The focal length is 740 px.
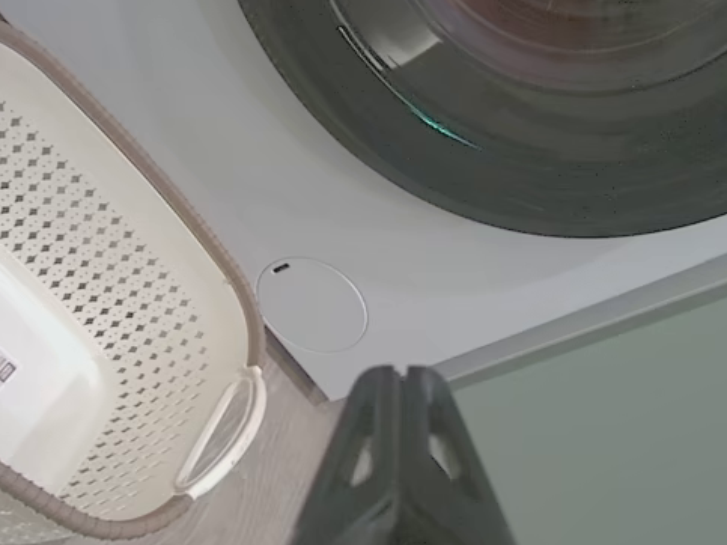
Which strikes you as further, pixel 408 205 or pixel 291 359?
pixel 291 359

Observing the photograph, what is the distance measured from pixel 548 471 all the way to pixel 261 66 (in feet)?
1.625

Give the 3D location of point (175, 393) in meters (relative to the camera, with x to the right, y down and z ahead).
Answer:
(-0.141, 0.092, 0.566)

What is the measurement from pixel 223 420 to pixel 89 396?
0.145 m

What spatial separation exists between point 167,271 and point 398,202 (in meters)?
0.194

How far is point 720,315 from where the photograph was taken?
599mm

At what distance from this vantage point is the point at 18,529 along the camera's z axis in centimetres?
43.1

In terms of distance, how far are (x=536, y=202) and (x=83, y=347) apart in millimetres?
370

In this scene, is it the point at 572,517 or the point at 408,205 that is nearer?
the point at 408,205

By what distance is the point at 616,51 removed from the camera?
0.511 meters

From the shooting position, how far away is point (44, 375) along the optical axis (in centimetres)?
56.9

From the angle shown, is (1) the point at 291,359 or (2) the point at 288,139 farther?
(1) the point at 291,359

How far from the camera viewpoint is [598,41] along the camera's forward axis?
1.683 feet

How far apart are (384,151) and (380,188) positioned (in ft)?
0.240

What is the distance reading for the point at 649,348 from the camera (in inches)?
25.10

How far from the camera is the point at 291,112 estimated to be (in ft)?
2.011

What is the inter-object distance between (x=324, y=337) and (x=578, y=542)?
38.7 centimetres

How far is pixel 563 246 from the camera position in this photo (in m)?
0.600

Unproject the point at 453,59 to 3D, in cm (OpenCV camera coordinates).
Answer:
(6.4, -15.0, 52.6)

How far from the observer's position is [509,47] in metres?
0.532

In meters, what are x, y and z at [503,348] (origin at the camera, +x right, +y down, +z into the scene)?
(0.135, 0.074, 0.706)
